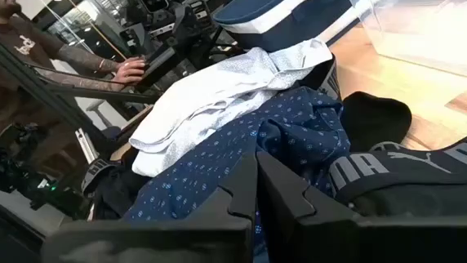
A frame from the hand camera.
- What's the approach-axis offset to the black cloth near <376, 118> from the fingertips?
Options: 6.3 inches | 11.1 inches | 3.6 inches
- 6.3 inches
- What is the lateral distance, with direction, from the gripper tips to the black cloth near <376, 118>?
Options: left by 5.4 inches | right by 5.4 inches
- right by 5.4 inches
